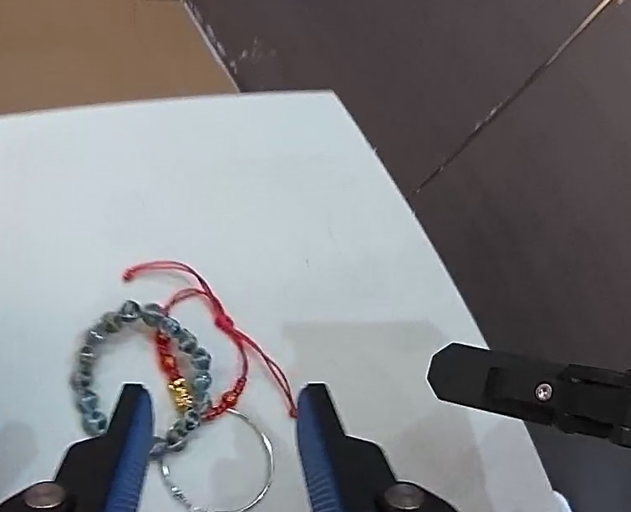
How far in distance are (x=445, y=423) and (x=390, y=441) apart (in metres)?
0.044

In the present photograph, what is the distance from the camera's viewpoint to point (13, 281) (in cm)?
19.7

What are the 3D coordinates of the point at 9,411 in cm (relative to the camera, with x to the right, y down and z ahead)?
(-11.8, 6.2, 17.0)

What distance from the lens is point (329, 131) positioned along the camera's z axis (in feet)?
1.175

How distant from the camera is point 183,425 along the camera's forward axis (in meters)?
0.201

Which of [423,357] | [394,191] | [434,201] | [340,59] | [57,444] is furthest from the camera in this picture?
[340,59]

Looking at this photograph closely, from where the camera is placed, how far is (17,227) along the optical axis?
20.9 cm

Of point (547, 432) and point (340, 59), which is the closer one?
point (547, 432)

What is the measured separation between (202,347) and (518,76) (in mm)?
570

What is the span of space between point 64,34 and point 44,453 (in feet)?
3.166

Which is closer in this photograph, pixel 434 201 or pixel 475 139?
pixel 475 139

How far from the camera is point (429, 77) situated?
71.3cm

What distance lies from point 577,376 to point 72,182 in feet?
0.770

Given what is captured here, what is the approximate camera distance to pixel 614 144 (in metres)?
0.538

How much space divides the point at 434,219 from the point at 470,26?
0.288 meters

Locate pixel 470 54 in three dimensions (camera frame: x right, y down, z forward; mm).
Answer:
(223, -274, 654)

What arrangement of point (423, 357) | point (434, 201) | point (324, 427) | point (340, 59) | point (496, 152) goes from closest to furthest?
point (324, 427), point (423, 357), point (496, 152), point (434, 201), point (340, 59)

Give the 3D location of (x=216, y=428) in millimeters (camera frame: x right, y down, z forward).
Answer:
(-42, 76, 215)

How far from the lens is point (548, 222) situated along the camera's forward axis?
62.5 centimetres

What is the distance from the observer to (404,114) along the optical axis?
2.498 feet

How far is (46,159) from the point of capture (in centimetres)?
23.4

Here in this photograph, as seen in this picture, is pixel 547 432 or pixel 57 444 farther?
pixel 547 432

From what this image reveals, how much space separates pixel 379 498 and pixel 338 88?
835 mm
